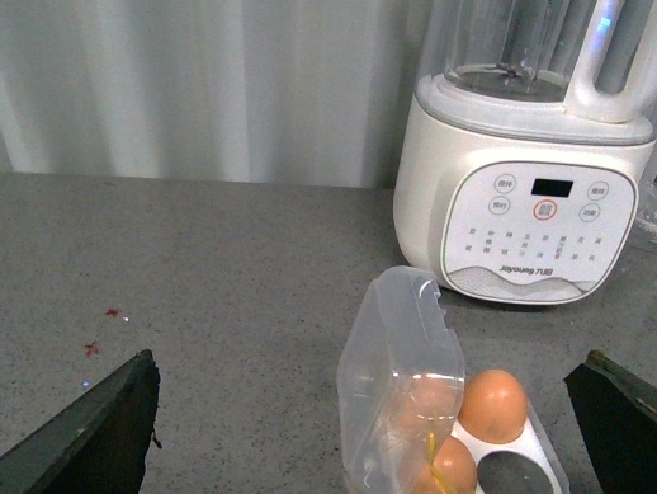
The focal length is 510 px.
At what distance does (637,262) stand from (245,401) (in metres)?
0.48

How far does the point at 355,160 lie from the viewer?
68.0 centimetres

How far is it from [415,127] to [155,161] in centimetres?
38.0

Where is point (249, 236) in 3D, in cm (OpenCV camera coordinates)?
(-8.8, -1.1, 56.4)

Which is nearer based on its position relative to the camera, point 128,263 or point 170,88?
point 128,263

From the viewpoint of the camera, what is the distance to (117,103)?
25.06 inches

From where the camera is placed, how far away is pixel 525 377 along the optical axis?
408 mm

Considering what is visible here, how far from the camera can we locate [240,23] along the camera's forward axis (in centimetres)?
58.6

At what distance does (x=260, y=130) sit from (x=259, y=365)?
0.36 m

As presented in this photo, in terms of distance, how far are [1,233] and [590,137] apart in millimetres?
581

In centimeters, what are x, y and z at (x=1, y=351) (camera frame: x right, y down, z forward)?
(-25.7, 8.2, 38.7)

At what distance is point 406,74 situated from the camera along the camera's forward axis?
2.096 feet

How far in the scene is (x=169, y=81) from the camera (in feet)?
2.09

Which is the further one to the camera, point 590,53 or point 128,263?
point 128,263

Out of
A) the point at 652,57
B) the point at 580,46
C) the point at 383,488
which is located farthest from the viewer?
the point at 580,46

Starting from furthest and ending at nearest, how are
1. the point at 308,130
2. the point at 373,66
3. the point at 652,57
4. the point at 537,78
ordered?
the point at 308,130
the point at 373,66
the point at 537,78
the point at 652,57

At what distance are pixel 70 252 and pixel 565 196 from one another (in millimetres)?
469

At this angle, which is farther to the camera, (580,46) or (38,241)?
(38,241)

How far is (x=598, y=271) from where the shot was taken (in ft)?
1.43

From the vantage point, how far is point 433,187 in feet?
1.45

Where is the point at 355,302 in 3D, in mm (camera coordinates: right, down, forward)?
(25, 52, 470)

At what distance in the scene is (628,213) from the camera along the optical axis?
413mm

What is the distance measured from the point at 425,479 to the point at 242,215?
427 millimetres
